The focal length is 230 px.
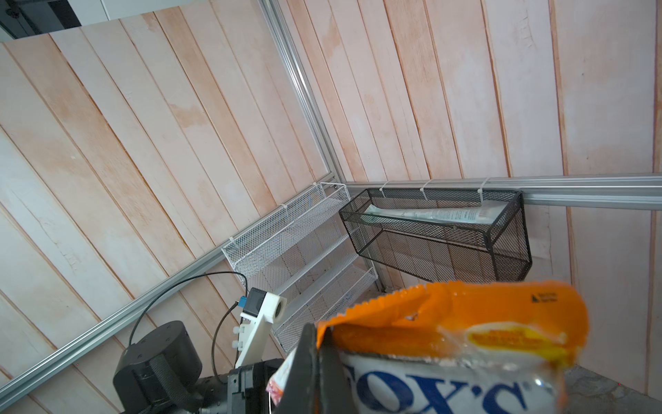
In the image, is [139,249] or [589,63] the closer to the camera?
[589,63]

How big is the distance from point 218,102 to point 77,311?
51.4cm

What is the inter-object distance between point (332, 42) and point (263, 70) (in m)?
0.203

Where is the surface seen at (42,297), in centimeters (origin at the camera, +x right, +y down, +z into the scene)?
(-52.0, 16.5, 43.7)

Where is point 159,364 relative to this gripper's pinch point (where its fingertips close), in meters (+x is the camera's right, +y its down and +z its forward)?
(-0.163, 0.103, 0.143)

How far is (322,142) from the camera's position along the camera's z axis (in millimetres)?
725

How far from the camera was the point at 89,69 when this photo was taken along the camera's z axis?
461mm

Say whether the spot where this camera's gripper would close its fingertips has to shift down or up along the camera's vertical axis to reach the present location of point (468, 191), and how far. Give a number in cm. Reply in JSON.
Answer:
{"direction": "up", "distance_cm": 7.1}

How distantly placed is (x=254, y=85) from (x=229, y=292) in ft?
1.721

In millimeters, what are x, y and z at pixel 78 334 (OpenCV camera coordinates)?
(-481, 245, 466)

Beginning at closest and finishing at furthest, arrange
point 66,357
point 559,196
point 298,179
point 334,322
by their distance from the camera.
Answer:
point 334,322
point 559,196
point 66,357
point 298,179

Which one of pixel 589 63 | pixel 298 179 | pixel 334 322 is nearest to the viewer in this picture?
pixel 334 322

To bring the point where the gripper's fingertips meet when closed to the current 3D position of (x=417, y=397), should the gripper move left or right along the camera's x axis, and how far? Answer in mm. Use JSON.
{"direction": "right", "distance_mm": 35}

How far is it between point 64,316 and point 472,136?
84.4 cm

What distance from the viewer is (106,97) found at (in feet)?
1.560

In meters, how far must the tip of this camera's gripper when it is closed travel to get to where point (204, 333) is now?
0.622

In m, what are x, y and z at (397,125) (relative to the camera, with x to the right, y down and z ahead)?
(0.185, -0.169, 0.534)

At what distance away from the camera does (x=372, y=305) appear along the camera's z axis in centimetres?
9.0

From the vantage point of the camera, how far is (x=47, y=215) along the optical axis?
437mm

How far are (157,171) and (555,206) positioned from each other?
2.544 ft

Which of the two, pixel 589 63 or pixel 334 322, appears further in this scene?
pixel 589 63

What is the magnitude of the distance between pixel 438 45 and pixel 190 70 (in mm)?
536

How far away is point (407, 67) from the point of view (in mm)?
458

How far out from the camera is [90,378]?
0.477 meters

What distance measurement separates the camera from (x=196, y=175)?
1.868 ft

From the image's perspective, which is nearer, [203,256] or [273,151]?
[203,256]

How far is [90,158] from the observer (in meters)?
0.468
